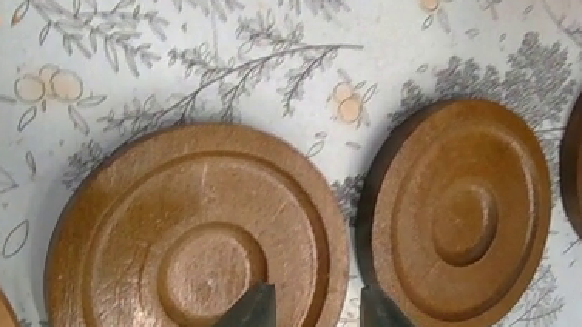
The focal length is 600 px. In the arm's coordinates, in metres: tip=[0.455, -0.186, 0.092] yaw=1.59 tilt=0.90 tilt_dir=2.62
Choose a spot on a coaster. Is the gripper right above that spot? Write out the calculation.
Coaster: at (204, 212)
Spot straight below the gripper: (206, 248)
Gap right in the picture ≈ -0.002 m
Gap up in the picture ≈ 0.013 m
Picture right, in the arm's axes = (cos(yaw), sin(yaw)) = (cos(1.59), sin(1.59)) = (-0.019, 1.000)
Picture up, in the arm's axes = (-sin(yaw), cos(yaw)) = (-1.000, -0.019)
Move = gap right × picture right + gap up × picture up = -0.002 × (-0.019, 1.000) + 0.013 × (-1.000, -0.019) = (-0.013, -0.002) m
Goal = tip + move = (0.455, -0.186) + (-0.013, -0.002) = (0.442, -0.188) m
Distance to move = √((-0.013)² + (-0.002)²) = 0.013 m
Lined up (within 0.02 m)? 0.013 < 0.02, so yes
